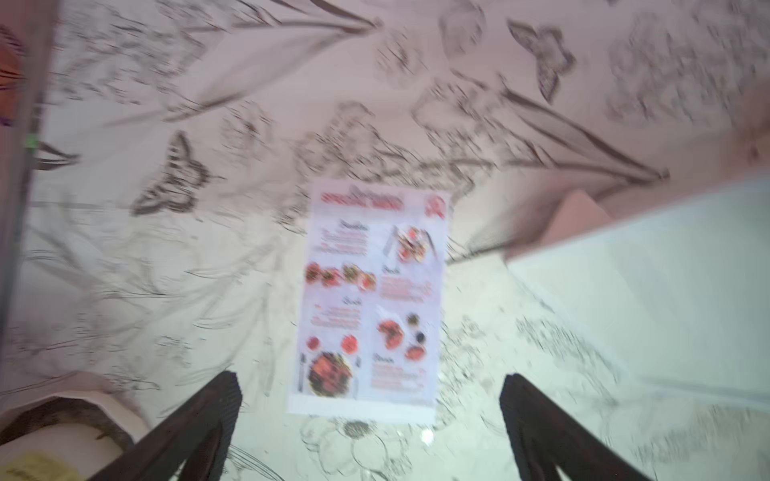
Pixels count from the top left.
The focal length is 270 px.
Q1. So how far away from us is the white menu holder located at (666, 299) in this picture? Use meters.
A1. 0.183

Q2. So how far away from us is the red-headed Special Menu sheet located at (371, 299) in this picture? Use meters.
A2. 0.261

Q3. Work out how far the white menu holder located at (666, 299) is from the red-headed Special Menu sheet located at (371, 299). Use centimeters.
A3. 21.7

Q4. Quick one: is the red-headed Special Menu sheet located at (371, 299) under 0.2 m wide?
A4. yes

